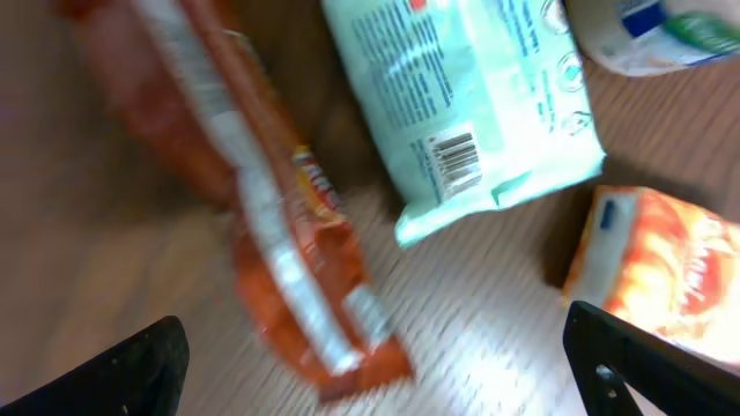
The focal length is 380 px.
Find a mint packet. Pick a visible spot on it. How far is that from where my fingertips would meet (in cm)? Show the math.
Where the fingertips would meet: at (365, 344), depth ≈ 9.5 cm
Mint packet: at (464, 80), depth ≈ 12.9 cm
Forward = object depth − fingertip depth = 12.9 − 9.5 = 3.4 cm
Right of the fingertips ≈ 3.4 cm
Down from the fingertips ≈ -7.8 cm
Total distance = √(forward² + right² + down²) = √(3.4² + 3.4² + (-7.8)²) = 9.2 cm
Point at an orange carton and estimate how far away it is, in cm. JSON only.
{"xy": [670, 283], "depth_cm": 14.1}
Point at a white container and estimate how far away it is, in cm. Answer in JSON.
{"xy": [659, 28], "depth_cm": 11.9}
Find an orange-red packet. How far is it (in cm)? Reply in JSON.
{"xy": [266, 231], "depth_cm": 10.9}
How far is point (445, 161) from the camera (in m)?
0.135
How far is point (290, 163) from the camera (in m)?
0.123
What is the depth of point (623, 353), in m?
0.073
